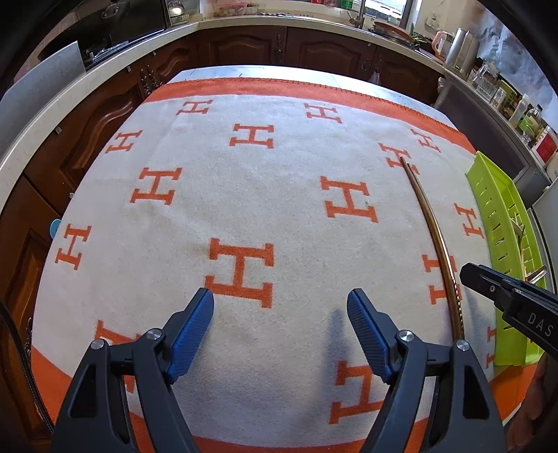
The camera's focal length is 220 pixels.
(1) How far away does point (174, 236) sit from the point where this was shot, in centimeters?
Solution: 14.9
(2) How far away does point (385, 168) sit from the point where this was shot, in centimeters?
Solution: 20.3
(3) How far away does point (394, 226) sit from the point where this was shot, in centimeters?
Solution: 16.7
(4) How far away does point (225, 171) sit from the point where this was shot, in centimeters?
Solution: 18.1
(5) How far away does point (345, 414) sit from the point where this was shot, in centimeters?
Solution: 9.7
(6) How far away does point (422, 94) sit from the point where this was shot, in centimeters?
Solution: 67.6
